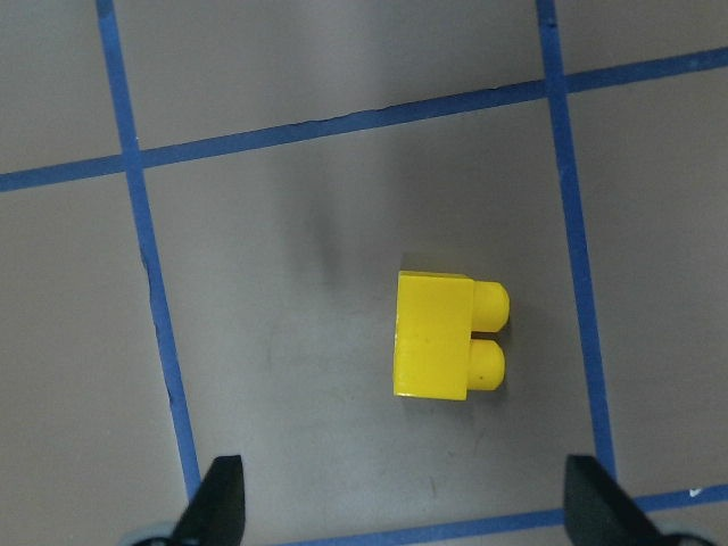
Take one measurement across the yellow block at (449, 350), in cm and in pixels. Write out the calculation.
Physical span ≈ 6.3 cm
Edge pixels: (446, 399), (455, 275)
Apparent span = √((455 − 446)² + (399 − 275)²) = 124 px
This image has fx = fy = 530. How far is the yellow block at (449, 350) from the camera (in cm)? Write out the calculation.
Distance = focal length × physical span / apparent span = 530 × 6.3 / 124 = 26.9 cm
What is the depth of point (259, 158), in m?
0.294
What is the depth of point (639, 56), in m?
0.279
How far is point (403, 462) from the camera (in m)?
0.307
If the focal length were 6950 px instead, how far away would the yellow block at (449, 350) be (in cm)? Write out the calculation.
Distance = focal length × physical span / apparent span = 6950 × 6.3 / 124 = 353.1 cm
